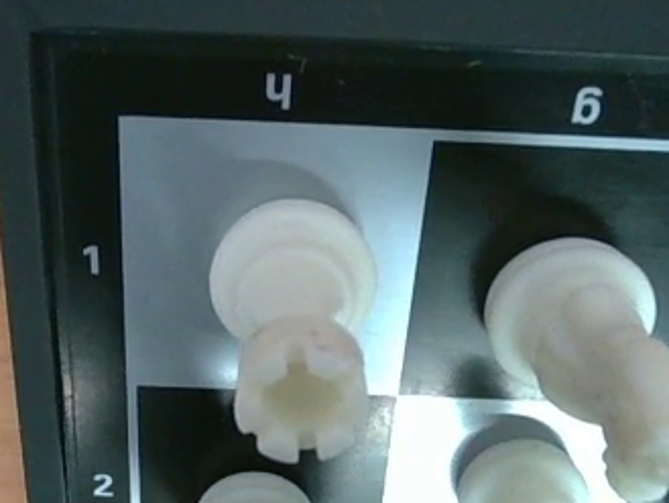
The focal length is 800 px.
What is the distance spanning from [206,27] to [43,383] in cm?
4.6

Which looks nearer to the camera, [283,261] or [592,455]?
[283,261]

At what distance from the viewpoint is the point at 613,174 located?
0.09m

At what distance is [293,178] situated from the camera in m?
0.09

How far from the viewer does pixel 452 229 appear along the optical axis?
0.09 metres

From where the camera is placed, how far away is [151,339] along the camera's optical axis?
91mm

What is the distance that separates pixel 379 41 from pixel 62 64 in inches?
1.25

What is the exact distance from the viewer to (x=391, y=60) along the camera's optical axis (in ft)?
0.27

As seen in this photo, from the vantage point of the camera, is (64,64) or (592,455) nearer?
(64,64)

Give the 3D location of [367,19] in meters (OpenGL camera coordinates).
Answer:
(0.003, 0.023, -0.079)

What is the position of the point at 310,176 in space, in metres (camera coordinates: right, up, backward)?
(-0.003, 0.008, -0.085)

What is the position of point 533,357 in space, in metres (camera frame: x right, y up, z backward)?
(0.021, -0.011, -0.085)

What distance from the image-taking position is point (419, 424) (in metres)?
0.10

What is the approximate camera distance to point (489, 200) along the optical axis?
8.8 centimetres

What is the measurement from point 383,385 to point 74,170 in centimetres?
4.4

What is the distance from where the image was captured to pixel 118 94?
3.15 inches

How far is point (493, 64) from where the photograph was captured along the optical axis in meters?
0.08

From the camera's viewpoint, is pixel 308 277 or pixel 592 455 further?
pixel 592 455

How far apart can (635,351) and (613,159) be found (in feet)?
0.09
